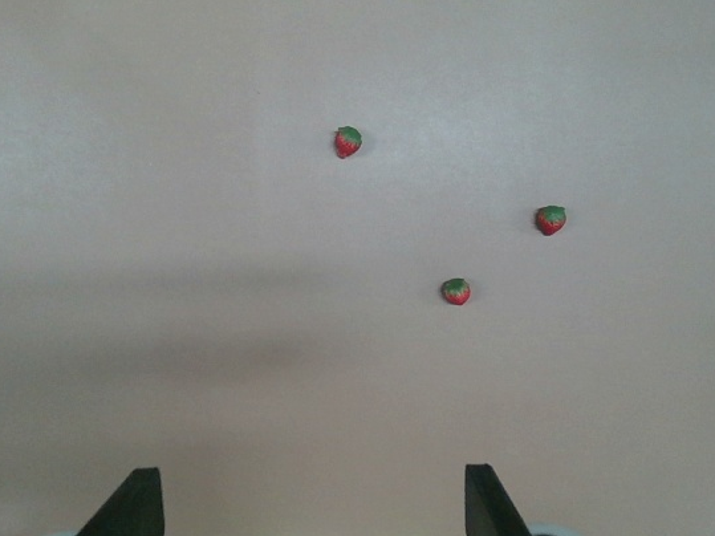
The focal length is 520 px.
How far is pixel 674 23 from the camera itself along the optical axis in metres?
0.610

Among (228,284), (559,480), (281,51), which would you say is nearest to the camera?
(281,51)

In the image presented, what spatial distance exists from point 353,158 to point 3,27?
439 mm

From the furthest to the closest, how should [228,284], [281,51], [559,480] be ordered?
[559,480] > [228,284] > [281,51]

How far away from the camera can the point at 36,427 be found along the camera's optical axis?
0.680 meters

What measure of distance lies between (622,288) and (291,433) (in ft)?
1.556

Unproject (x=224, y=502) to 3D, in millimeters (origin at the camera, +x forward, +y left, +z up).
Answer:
(704, 187, -330)

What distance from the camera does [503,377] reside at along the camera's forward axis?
0.677 metres

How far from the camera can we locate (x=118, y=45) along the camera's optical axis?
1.986 feet

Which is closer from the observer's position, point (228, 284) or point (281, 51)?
point (281, 51)

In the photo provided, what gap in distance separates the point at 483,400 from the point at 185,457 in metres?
0.415

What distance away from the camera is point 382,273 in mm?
654

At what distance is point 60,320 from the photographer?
2.154 feet

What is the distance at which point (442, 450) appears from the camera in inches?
27.31

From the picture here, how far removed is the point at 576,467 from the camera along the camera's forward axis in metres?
0.700

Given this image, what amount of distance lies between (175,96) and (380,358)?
0.412 meters

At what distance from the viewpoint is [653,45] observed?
614 millimetres

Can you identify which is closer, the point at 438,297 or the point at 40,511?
the point at 438,297

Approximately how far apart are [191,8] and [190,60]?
0.057m

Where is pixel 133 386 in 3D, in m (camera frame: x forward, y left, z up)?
(0.673, 0.300, -0.159)

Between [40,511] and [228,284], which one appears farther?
[40,511]

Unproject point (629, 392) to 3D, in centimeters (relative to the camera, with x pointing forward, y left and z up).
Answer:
(68.3, -36.4, -16.6)

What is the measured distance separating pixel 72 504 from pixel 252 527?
0.844 ft
